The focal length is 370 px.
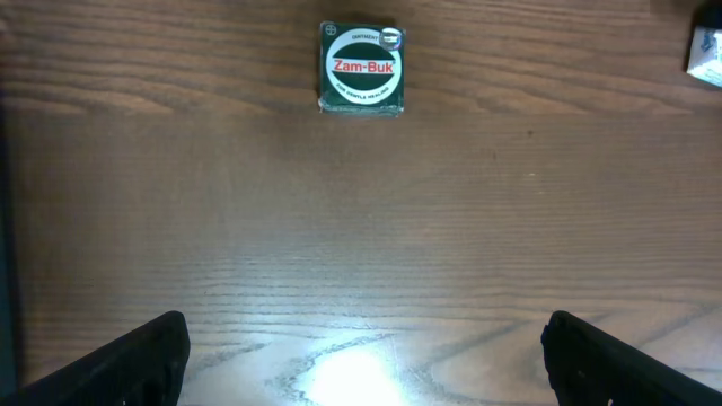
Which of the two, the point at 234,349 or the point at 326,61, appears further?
the point at 234,349

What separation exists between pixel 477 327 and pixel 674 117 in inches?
10.29

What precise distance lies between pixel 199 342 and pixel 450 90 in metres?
0.29

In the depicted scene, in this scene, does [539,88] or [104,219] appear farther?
[539,88]

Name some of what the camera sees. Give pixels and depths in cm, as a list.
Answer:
- green Zam-Buk box [361,68]: 27.0 cm

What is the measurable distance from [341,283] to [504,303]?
0.14 meters

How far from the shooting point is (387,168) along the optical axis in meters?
0.30

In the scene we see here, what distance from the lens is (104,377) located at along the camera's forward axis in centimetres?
6.7

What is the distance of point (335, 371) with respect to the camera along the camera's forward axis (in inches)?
11.74

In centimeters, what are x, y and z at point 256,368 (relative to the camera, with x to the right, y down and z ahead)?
(-8.6, 13.1, 29.1)

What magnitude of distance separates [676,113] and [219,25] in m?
0.40

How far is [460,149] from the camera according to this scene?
0.31 m

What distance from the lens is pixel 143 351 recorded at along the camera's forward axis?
3.06 inches

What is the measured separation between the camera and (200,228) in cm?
28.2

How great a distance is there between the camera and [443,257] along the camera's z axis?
0.31 m

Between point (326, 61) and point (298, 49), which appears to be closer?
point (326, 61)

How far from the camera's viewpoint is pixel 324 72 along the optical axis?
0.873ft

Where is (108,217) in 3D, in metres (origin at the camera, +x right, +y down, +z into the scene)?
(-0.193, 0.010, 0.274)
